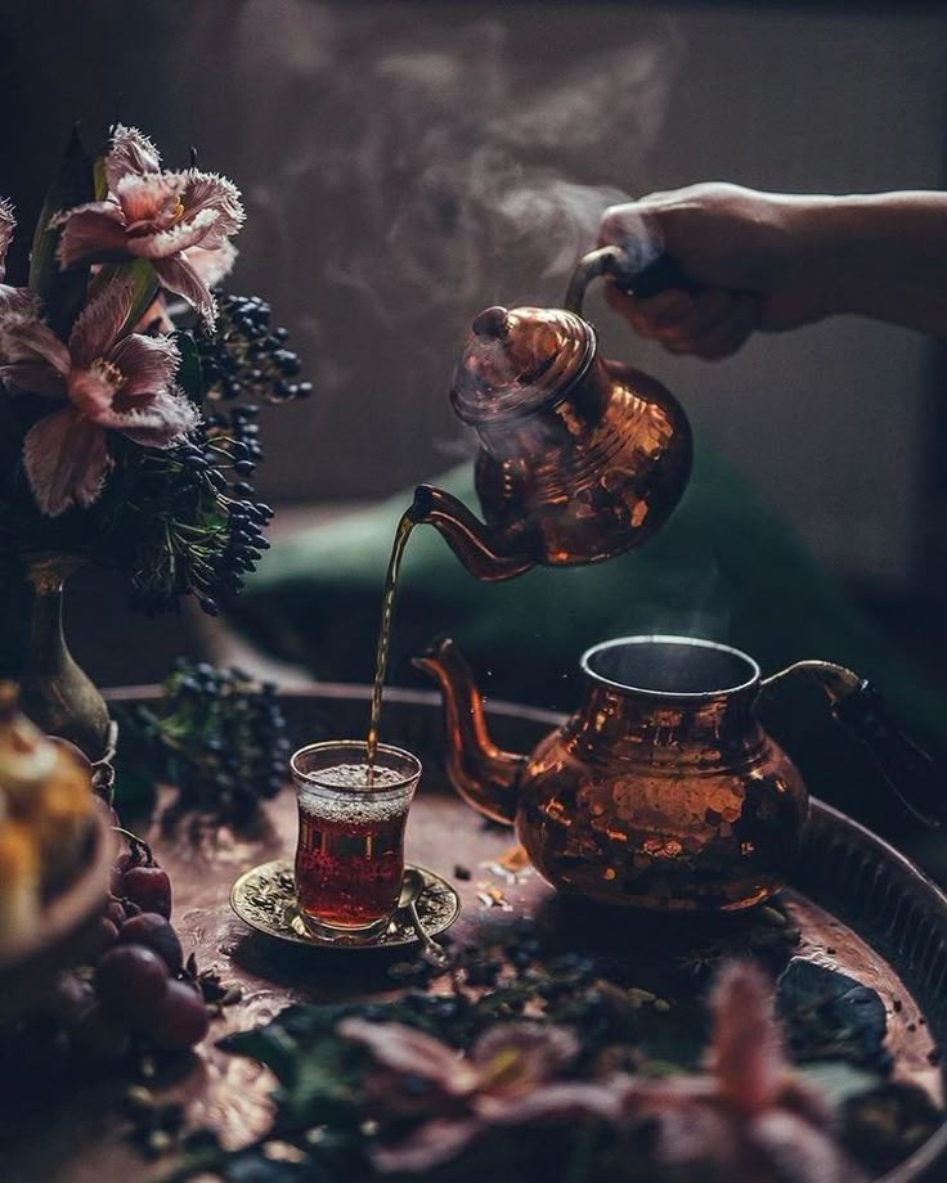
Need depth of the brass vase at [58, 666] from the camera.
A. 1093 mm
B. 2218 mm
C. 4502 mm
A
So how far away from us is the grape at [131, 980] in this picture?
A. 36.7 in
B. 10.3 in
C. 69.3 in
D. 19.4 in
A
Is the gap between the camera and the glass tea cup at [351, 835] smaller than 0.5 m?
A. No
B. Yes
A
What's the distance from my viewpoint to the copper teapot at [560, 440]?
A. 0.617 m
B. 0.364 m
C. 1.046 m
C
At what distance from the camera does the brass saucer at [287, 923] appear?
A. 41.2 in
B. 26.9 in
A
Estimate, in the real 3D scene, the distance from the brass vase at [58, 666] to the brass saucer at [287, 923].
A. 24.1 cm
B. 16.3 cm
B
